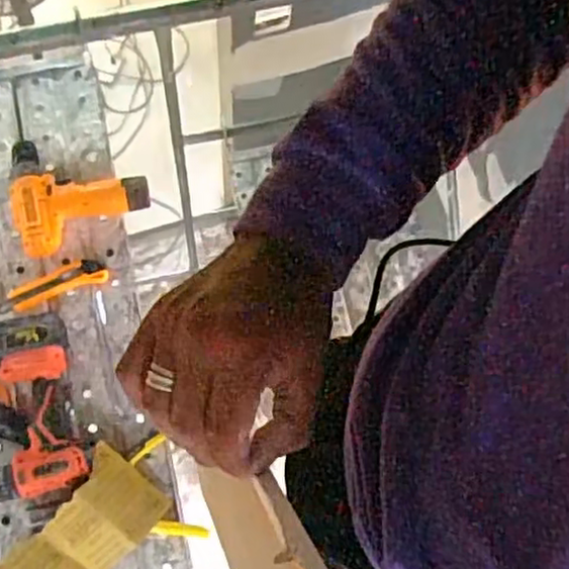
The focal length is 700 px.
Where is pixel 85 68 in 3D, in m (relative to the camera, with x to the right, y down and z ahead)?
(-0.343, -0.368, 1.205)

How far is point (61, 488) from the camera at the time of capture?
2.999 ft

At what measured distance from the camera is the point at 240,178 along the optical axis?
5.466 ft

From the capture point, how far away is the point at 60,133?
1.14 m

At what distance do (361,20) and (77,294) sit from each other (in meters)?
1.44

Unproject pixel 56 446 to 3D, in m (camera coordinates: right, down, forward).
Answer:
(-0.310, 0.219, 0.907)

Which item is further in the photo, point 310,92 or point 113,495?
point 310,92

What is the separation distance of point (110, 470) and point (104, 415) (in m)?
0.10

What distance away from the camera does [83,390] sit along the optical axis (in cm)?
99.4

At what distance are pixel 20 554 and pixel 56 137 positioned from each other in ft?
2.13

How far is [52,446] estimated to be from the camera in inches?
35.63

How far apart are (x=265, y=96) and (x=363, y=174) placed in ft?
6.60

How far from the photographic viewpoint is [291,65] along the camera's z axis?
2.26 meters

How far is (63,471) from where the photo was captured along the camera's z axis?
0.90 m

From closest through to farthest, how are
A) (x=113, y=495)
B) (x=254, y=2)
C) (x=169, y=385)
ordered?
(x=169, y=385)
(x=113, y=495)
(x=254, y=2)

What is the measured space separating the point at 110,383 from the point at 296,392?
0.69 metres

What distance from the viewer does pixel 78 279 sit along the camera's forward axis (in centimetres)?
104.0

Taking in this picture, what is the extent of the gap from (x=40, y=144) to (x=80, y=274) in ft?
0.79

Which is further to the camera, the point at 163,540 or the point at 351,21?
the point at 351,21

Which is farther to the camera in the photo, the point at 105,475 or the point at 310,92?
the point at 310,92

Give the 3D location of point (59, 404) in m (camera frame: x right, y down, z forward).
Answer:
(-0.329, 0.175, 0.980)

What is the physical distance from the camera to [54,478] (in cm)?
89.6

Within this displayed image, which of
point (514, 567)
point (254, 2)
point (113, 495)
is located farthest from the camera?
point (254, 2)
